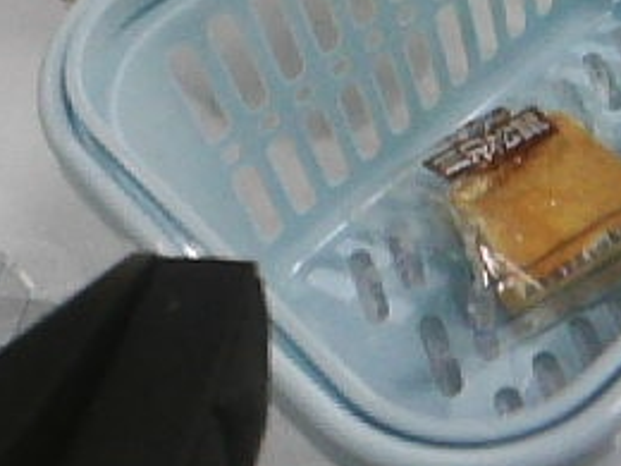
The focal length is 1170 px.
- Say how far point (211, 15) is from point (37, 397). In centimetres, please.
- 33.8 cm
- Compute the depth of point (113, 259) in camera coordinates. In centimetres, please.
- 56.8 cm
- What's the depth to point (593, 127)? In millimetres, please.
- 539 mm
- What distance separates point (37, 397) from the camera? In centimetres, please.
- 9.2 cm
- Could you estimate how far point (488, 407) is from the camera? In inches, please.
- 19.2 in
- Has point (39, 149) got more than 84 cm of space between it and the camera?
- No
